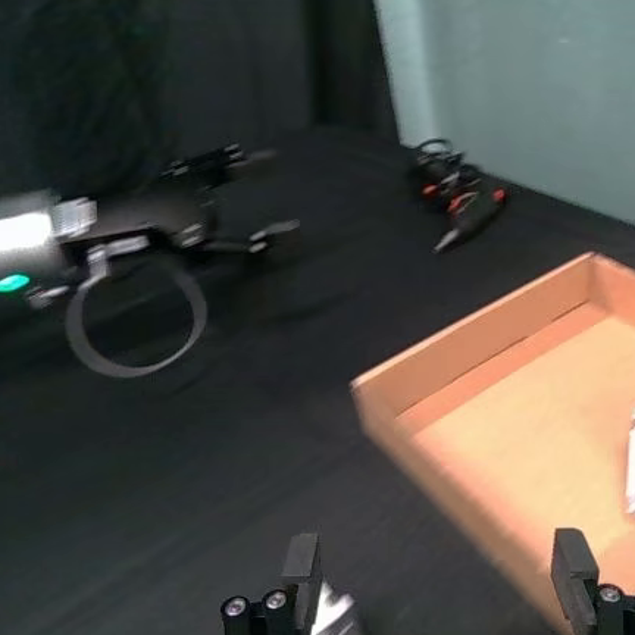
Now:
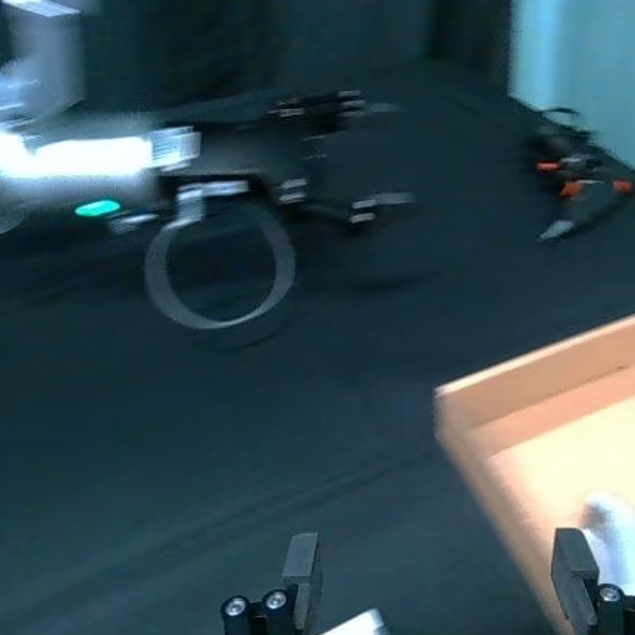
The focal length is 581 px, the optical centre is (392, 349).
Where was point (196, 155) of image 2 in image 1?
[94, 220]
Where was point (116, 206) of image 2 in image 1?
[29, 280]
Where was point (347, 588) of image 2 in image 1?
hidden
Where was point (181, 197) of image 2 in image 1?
[87, 261]
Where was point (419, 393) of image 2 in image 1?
[343, 396]
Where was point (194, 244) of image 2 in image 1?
[116, 315]
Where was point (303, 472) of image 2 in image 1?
[244, 484]
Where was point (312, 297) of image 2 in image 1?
[234, 337]
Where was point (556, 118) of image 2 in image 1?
[430, 148]
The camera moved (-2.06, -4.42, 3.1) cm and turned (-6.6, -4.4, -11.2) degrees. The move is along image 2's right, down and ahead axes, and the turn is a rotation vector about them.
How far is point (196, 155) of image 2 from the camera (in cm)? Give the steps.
In image 1: (94, 220)
Lens distortion: small
Corrected for the turn = (94, 220) rotated by (6.6, 4.4, 11.2) degrees = (175, 102)
Parallax in y = 102 - 155 = -53 px
Pixels from centre = 102 - 349 = -247 px
Depth = (focal length * move down - pixels from centre * move ahead) / parallax = (581 * (-4.42) - (-247) * 3.1) / (-53) = (-2568.02 - (-765.7)) / (-53) = -1802.32 / (-53) = 34.0 cm
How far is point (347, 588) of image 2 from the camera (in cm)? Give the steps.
In image 1: hidden, so can't triangulate
Estimated depth ~ 27.3 cm
